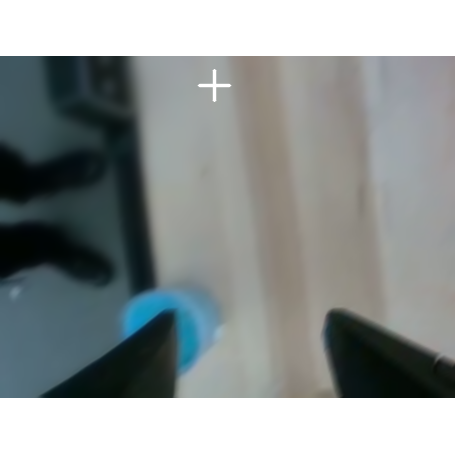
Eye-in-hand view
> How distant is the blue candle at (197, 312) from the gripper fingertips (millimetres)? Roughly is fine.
~113 millimetres.
